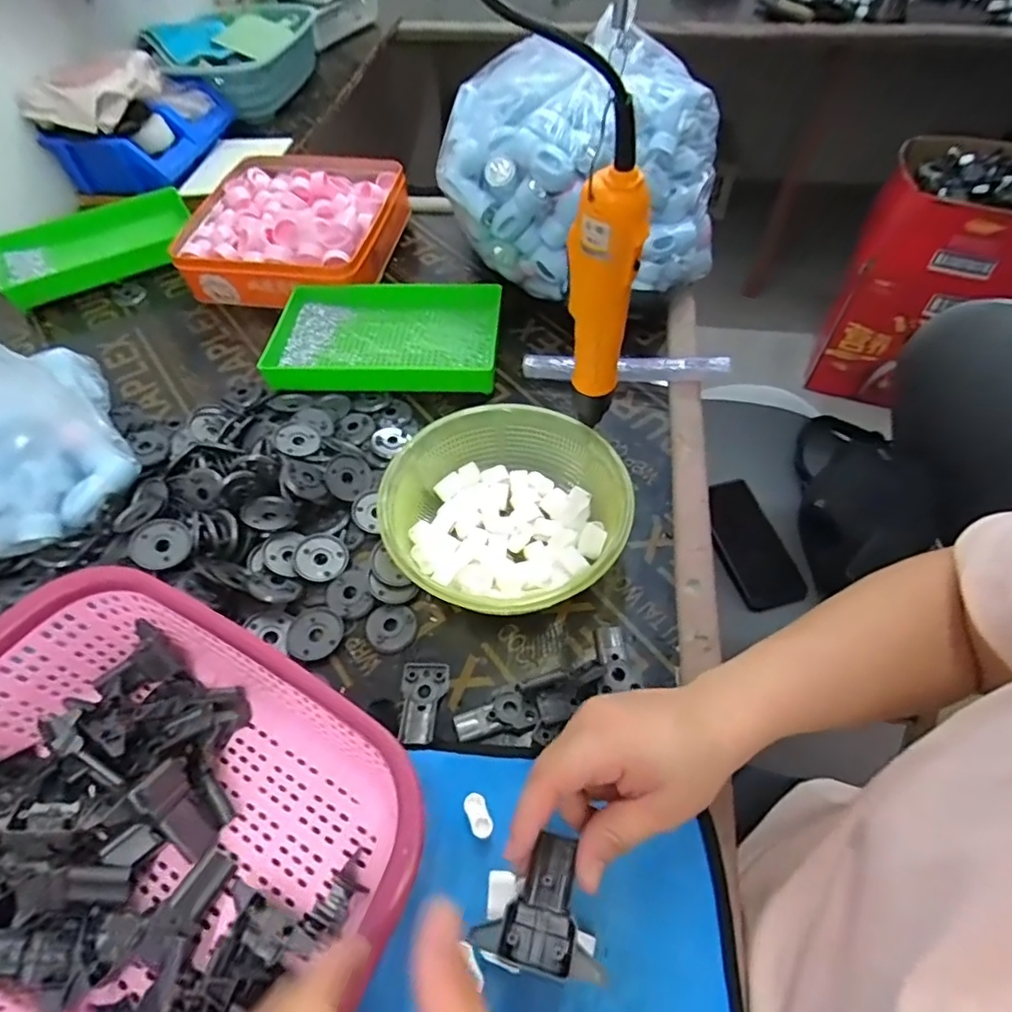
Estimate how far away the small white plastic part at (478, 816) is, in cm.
36.0
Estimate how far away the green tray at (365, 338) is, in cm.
62.8
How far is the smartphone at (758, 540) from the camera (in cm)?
70.2
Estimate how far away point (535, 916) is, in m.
0.256
